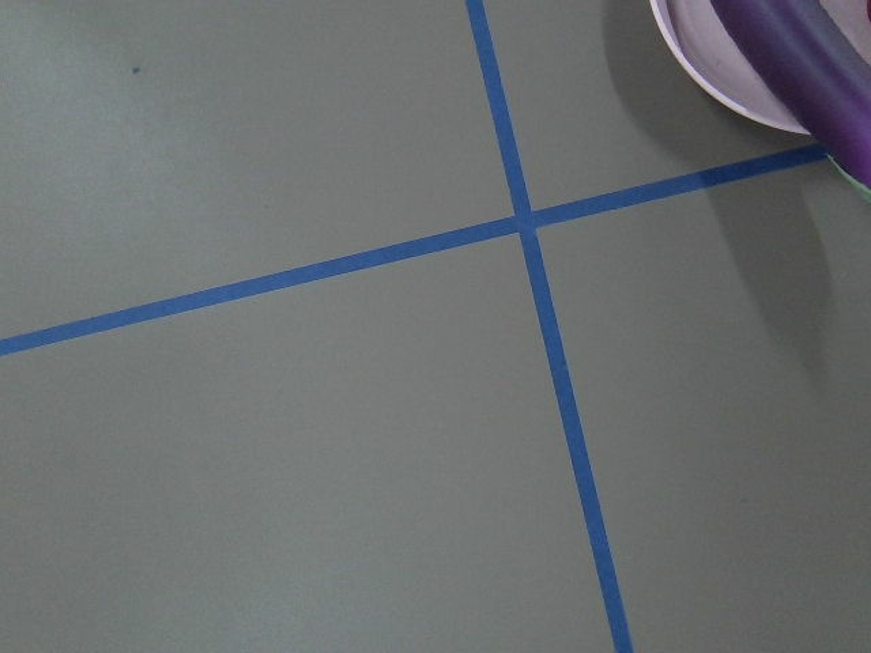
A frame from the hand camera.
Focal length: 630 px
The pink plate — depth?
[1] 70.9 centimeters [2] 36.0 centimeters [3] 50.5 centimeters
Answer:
2
